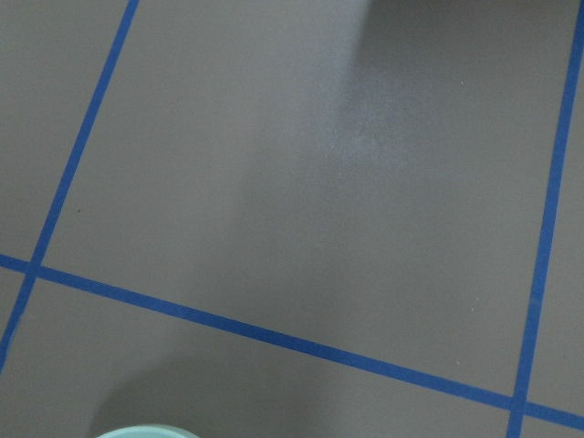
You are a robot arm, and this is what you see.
distance from camera to the point at (259, 40) (cm)? Answer: ~38.5 centimeters
From the camera's viewpoint, is the point at (151, 417) closer in than the point at (274, 47)? True or false? Answer: True
what's the real distance the point at (485, 89) to the point at (259, 40)
Answer in cm. Answer: ~20.5 centimeters
How far off is the point at (46, 67) from whoever took this picture (cm)? Answer: ~39.1 centimeters
What's the straight distance from the point at (151, 417) over to the point at (432, 273) (cm)? Answer: ~25.1 centimeters
what depth is the point at (485, 89) at
Answer in cm. Answer: ~36.5 centimeters
